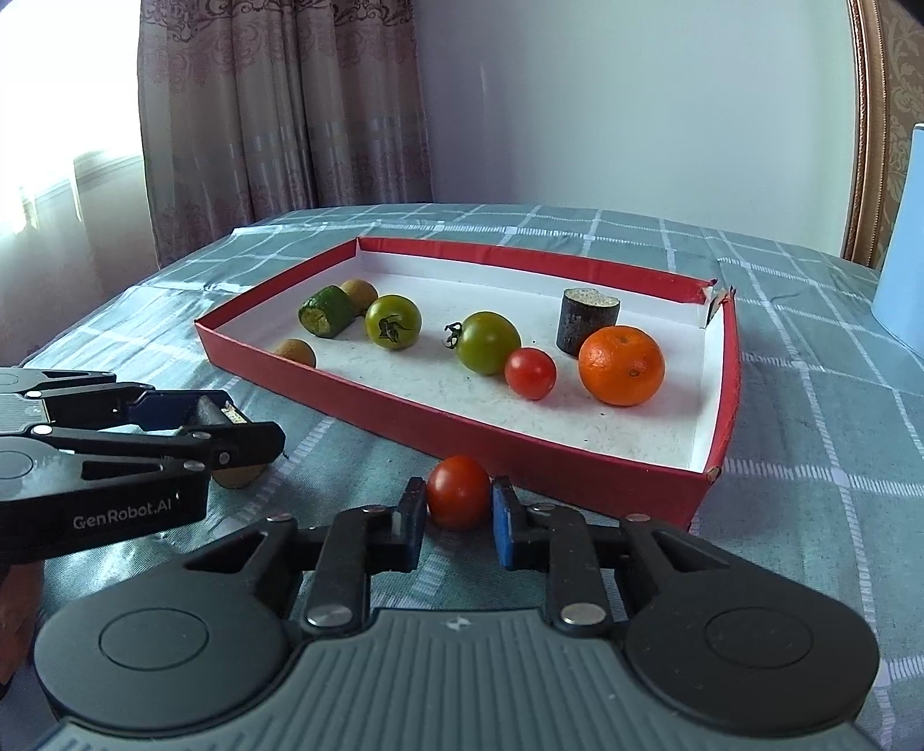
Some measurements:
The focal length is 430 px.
[request] Scanning the image column by column from left to right, which do you reach first, the green tomato at (392, 319) or the red cherry tomato at (531, 374)?
[reply] the green tomato
[request] Suppose I rotate this shot 90° counterclockwise to make it portrait. Will the green tomato at (392, 319) sit lower or higher in the frame than the red cherry tomato at (531, 374)?
[reply] lower
